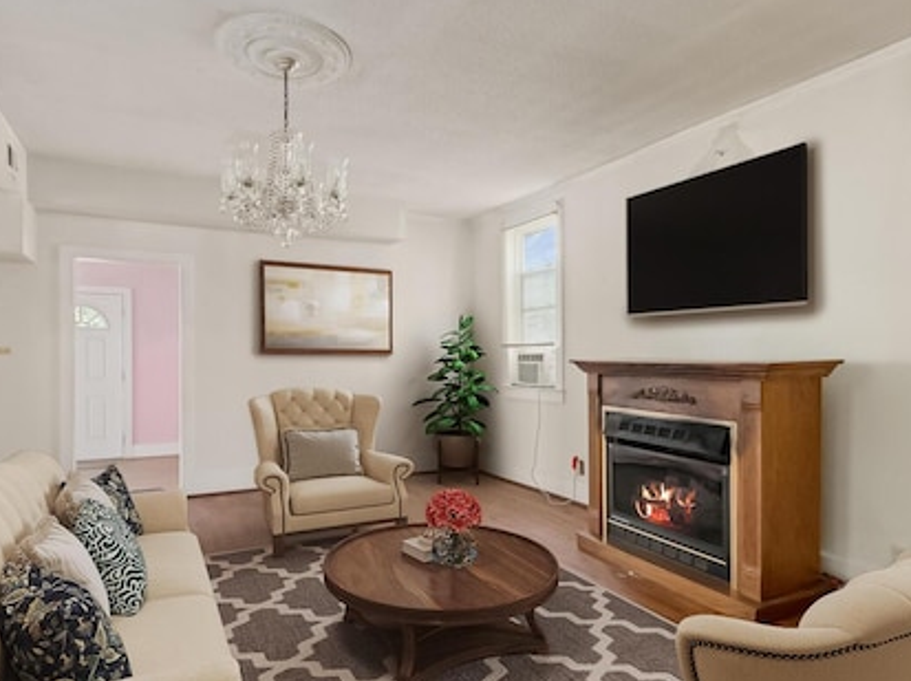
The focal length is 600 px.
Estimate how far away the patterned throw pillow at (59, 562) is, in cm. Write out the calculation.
Endpoints: (17, 545), (110, 612)
Physical size ≈ 30.8 cm
Apparent size = √((110 - 17)² + (612 - 545)²) = 115 px
Depth = focal length × physical size / apparent size = 600 × 30.8 / 115 = 160.7 cm
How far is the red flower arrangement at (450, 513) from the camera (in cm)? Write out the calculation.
Endpoints: (425, 510), (481, 510)
Physical size ≈ 24.3 cm
Apparent size = 481 - 425 = 56 px
Depth = focal length × physical size / apparent size = 600 × 24.3 / 56 = 260.4 cm
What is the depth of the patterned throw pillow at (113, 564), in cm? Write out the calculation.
Endpoints: (85, 498), (139, 610)
Physical size ≈ 40.4 cm
Apparent size = √((139 - 85)² + (610 - 498)²) = 124 px
Depth = focal length × physical size / apparent size = 600 × 40.4 / 124 = 195.5 cm
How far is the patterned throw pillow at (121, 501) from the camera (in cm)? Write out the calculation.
Endpoints: (98, 473), (142, 532)
Physical size ≈ 31.2 cm
Apparent size = √((142 - 98)² + (532 - 473)²) = 74 px
Depth = focal length × physical size / apparent size = 600 × 31.2 / 74 = 253.0 cm
